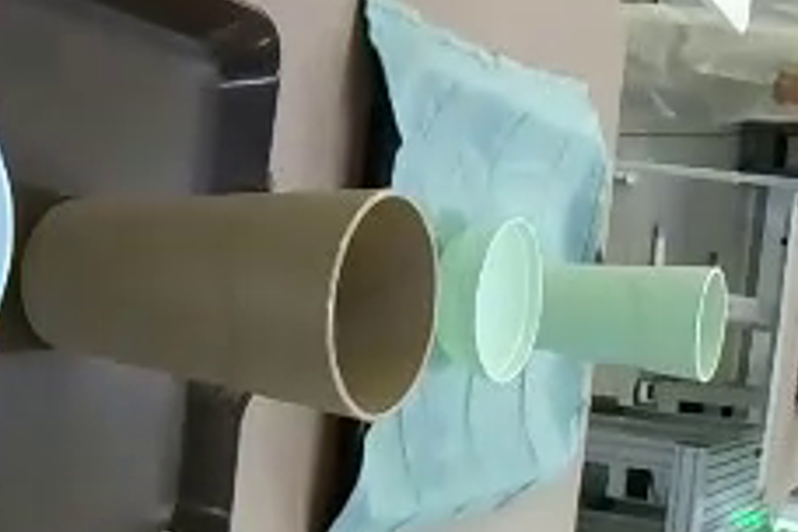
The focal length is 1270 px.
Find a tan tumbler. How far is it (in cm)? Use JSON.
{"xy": [278, 295], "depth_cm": 44.1}
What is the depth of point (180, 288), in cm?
46.3
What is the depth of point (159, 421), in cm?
61.4
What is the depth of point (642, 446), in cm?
254.7
